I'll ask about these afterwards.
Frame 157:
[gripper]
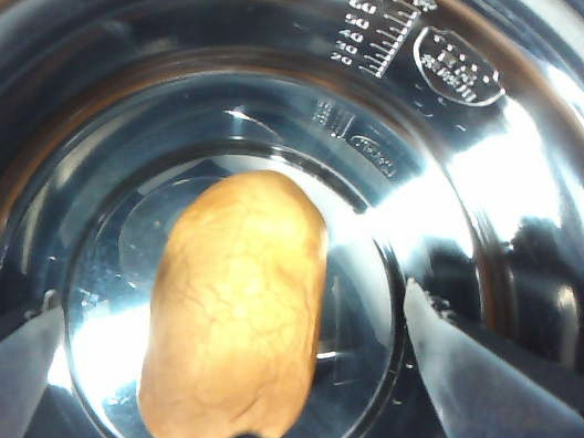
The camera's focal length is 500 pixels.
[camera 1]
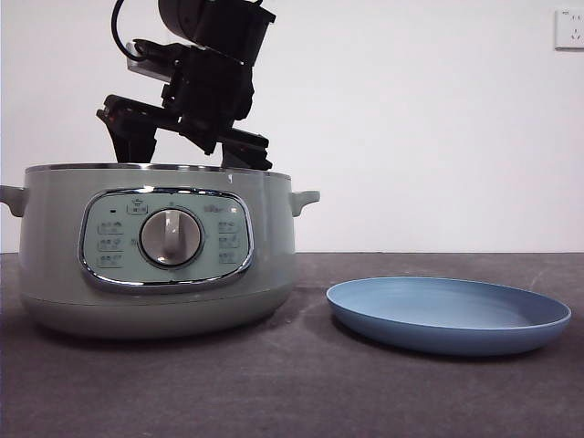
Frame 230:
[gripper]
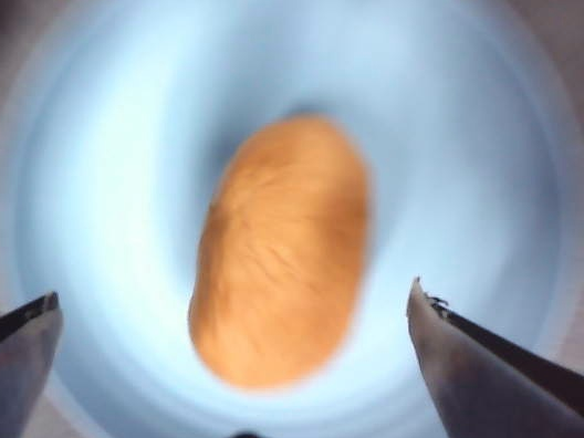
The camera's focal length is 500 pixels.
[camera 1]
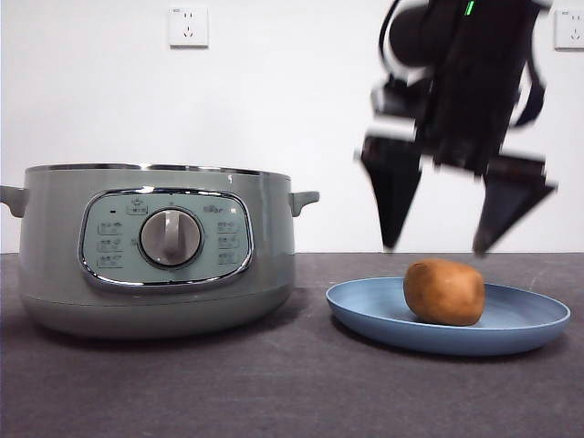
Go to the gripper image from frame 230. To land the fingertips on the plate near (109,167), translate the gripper 4.9 cm to the left, 1.9 cm up and 6.8 cm forward.
